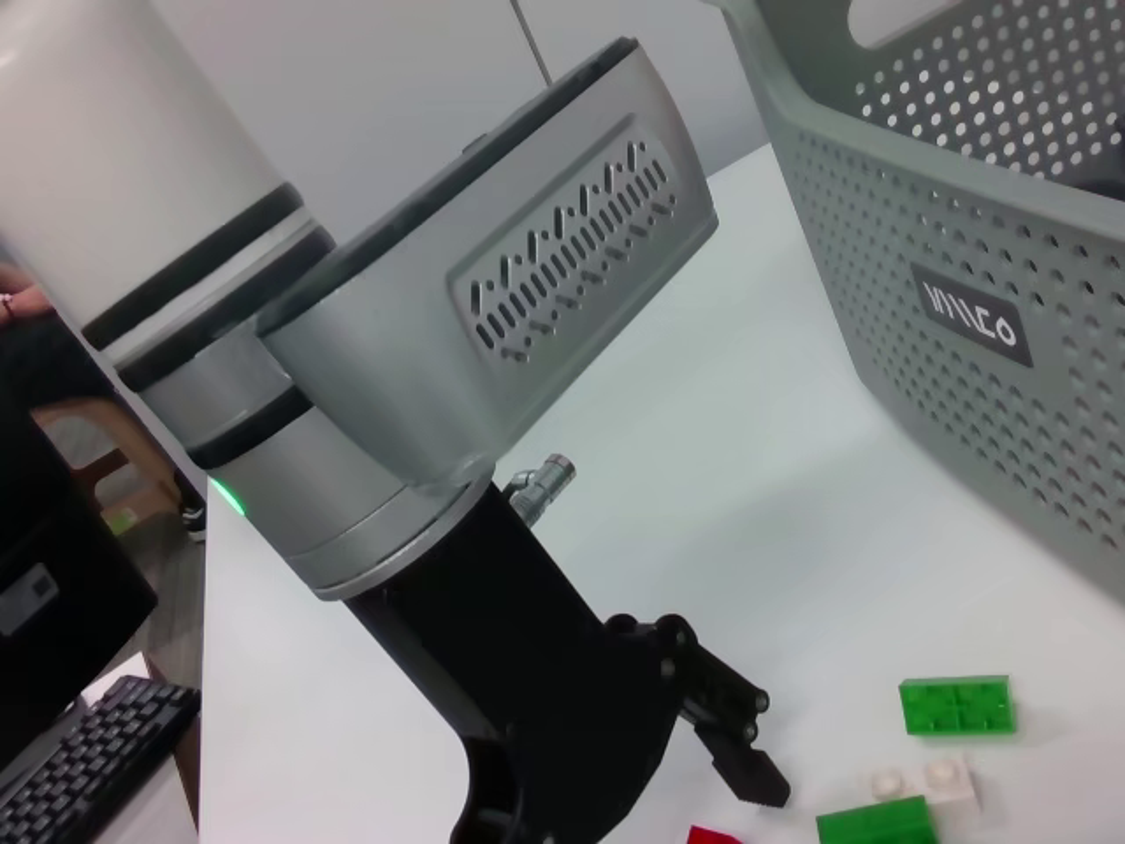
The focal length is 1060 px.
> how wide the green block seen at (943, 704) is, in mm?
Best guess: 16 mm.
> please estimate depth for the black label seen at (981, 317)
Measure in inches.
About 12.6 in.
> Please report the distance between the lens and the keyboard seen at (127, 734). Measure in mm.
The camera is 859 mm from the keyboard seen at (127, 734).
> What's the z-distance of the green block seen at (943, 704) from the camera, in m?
About 0.334 m.
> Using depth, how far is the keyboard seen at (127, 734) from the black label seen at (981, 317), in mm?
approx 772 mm
